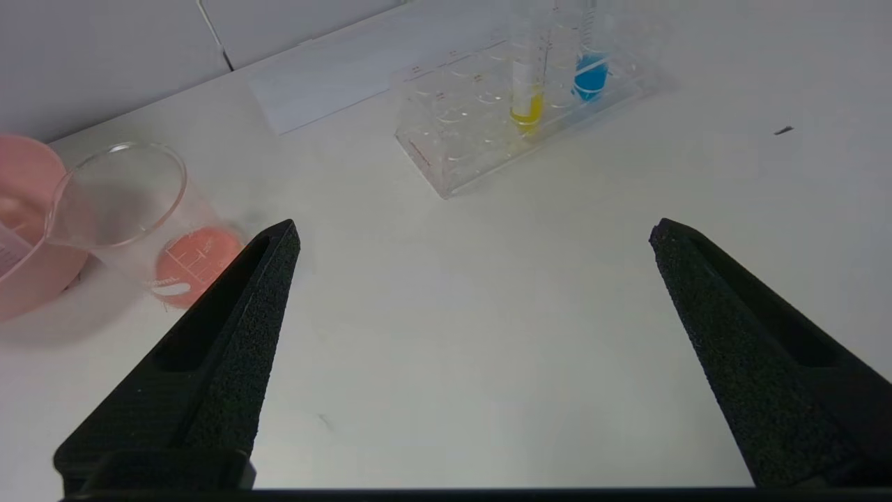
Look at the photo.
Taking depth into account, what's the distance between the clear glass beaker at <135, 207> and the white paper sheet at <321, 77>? 22.0 cm
